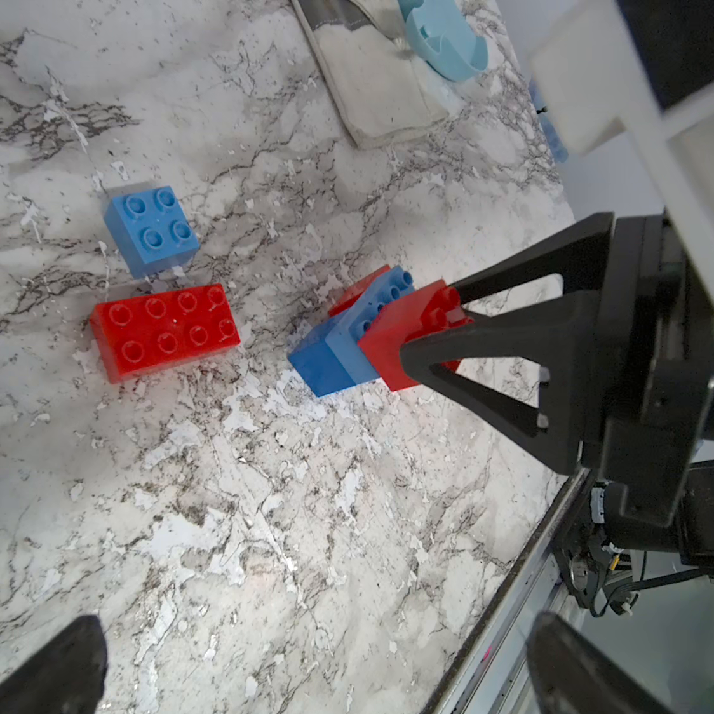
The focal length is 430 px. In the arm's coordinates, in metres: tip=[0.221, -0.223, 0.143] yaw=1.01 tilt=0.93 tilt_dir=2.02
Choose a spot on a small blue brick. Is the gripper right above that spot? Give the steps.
Small blue brick: pixel (145, 218)
Going straight down, the gripper lands at: (142, 571)
Offset right in the picture ≈ -0.022 m
Offset up in the picture ≈ 0.152 m
Picture right, in the arm's axes = (cos(yaw), sin(yaw)) = (cos(1.01), sin(1.01)) = (0.532, 0.847)
Picture up, in the arm's axes = (-sin(yaw), cos(yaw)) = (-0.847, 0.532)
Move = offset right · picture right + offset up · picture up = -0.022 · (0.532, 0.847) + 0.152 · (-0.847, 0.532) = (-0.140, 0.062) m
New position = tip + move = (0.221, -0.223) + (-0.140, 0.062) = (0.081, -0.161) m
Length of the move = √((-0.140)² + 0.062²) = 0.153 m
Lined up (within 0.02 m)? 0.153 ≥ 0.02, so no
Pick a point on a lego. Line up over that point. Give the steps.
Lego: pixel (153, 331)
Going straight down, the gripper lands at: (142, 571)
Offset right in the picture ≈ -0.013 m (measured parallel to the ground, though from here the point appears right of the landing spot)
Offset up in the picture ≈ 0.099 m
Picture right, in the arm's axes = (cos(yaw), sin(yaw)) = (cos(1.01), sin(1.01)) = (0.532, 0.847)
Picture up, in the arm's axes = (-sin(yaw), cos(yaw)) = (-0.847, 0.532)
Move = offset right · picture right + offset up · picture up = -0.013 · (0.532, 0.847) + 0.099 · (-0.847, 0.532) = (-0.091, 0.042) m
New position = tip + move = (0.221, -0.223) + (-0.091, 0.042) = (0.130, -0.181) m
Length of the move = √((-0.091)² + 0.042²) = 0.100 m
Lined up already (within 0.02 m)? 0.100 ≥ 0.02, so no
